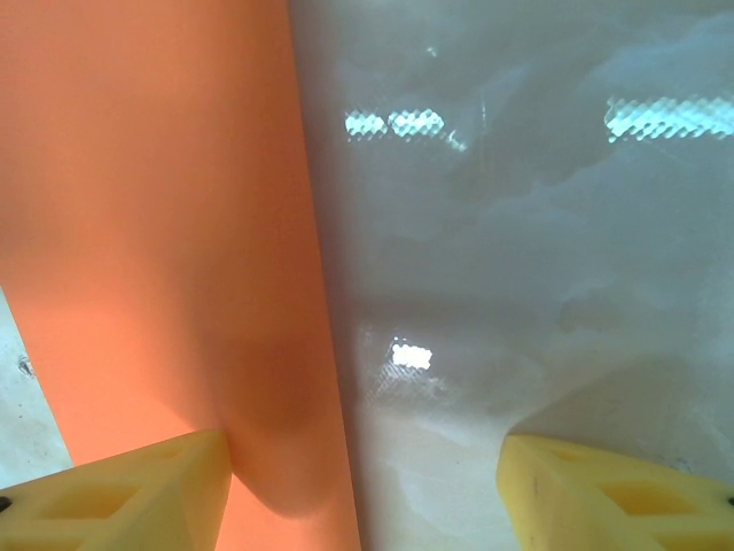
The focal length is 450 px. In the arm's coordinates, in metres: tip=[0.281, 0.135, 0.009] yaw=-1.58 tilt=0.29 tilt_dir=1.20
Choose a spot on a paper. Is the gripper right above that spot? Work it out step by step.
Paper: pixel (161, 230)
Where the gripper would land: (373, 443)
Gap right in the picture ≈ -0.040 m
Gap up in the picture ≈ 0.045 m
Picture right, in the arm's axes = (cos(yaw), sin(yaw)) = (cos(-1.58), sin(-1.58)) = (-0.009, -1.000)
Picture up, in the arm's axes = (-sin(yaw), cos(yaw)) = (1.000, -0.009)
Move = gap right × picture right + gap up × picture up = -0.040 × (-0.009, -1.000) + 0.045 × (1.000, -0.009) = (0.045, 0.040) m
Target = tip + move = (0.281, 0.135) + (0.045, 0.040) = (0.326, 0.175) m
Distance to move = √(0.045² + 0.040²) = 0.060 m
Lined up (within 0.02 m)? 0.060 ≥ 0.02, so no
